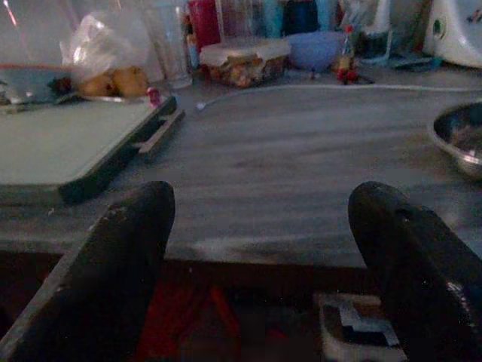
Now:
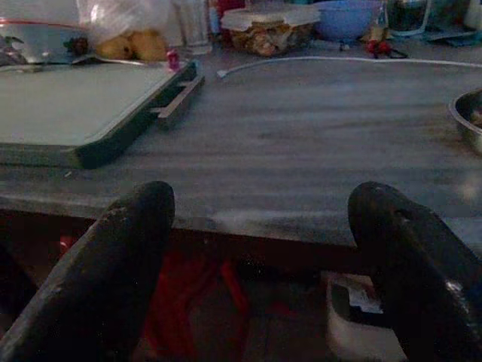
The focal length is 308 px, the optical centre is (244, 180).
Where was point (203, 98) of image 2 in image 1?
[184, 130]
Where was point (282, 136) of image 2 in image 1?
[260, 163]
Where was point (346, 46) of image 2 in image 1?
[318, 75]
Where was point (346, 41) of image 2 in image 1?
[317, 70]
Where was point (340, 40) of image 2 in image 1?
[312, 69]
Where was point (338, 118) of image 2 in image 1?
[312, 144]
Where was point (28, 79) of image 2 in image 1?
[11, 119]
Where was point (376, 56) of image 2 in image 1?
[345, 83]
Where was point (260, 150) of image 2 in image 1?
[239, 178]
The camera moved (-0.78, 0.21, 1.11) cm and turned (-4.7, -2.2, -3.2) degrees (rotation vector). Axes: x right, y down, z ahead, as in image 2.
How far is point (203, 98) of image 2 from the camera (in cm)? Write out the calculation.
Match in image 1: (184, 130)
Lens distortion: small
Corrected for the turn = (184, 130) rotated by (4.7, 2.2, 3.2) degrees = (199, 101)
Parallax in x = 199 - 203 = -4 px, too small to triangulate
Depth by eye ≈ 39.5 cm
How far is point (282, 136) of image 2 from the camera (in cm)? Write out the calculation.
Match in image 1: (260, 163)
Lens distortion: small
Corrected for the turn = (260, 163) rotated by (4.7, 2.2, 3.2) degrees = (274, 139)
Parallax in x = 274 - 282 = -8 px, too small to triangulate
Depth by eye ≈ 30.1 cm
